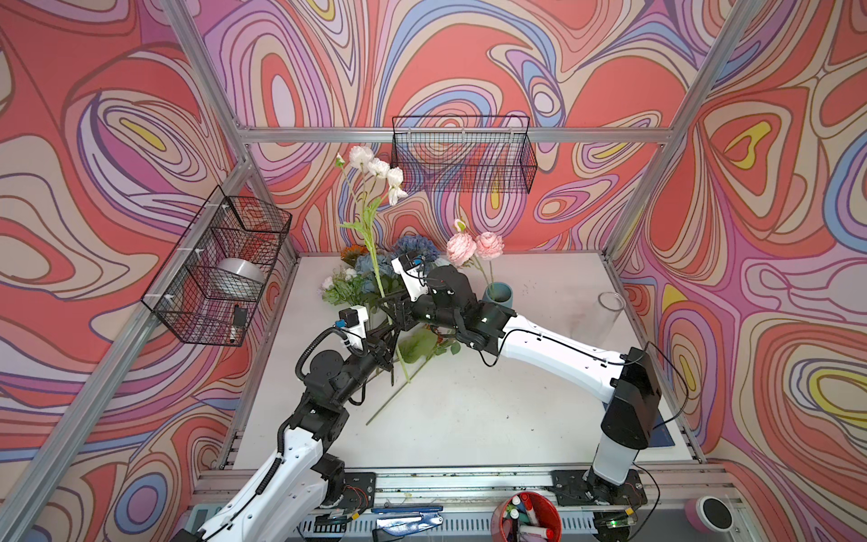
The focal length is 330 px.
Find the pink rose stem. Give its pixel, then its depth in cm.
(463, 249), 74.3 cm
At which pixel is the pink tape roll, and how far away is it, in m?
(697, 517), 0.681 m
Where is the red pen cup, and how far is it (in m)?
(527, 516), 0.650 m
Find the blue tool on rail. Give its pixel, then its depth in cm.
(394, 520), 69.0 cm
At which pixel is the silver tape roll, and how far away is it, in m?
(239, 278), 0.712 m
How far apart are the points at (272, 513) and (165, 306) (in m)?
0.433
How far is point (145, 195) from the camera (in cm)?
64.4
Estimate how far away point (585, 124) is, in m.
0.944
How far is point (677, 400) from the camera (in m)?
0.930
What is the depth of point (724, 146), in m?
0.781
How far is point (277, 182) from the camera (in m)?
1.041
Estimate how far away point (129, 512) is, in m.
0.586
